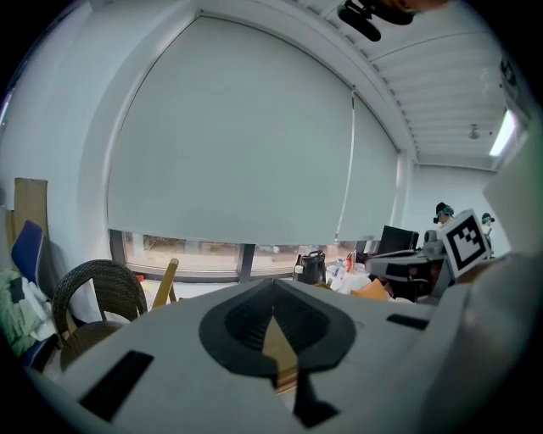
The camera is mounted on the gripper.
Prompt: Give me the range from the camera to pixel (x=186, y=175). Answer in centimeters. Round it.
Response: 58 cm

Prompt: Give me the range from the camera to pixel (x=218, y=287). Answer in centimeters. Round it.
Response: 81 cm

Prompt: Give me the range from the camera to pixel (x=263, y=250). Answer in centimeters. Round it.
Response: 117 cm

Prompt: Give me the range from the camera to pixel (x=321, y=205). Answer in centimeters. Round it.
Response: 100 cm

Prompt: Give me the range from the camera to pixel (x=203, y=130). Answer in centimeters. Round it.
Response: 57 cm

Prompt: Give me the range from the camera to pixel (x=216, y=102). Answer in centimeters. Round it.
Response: 55 cm

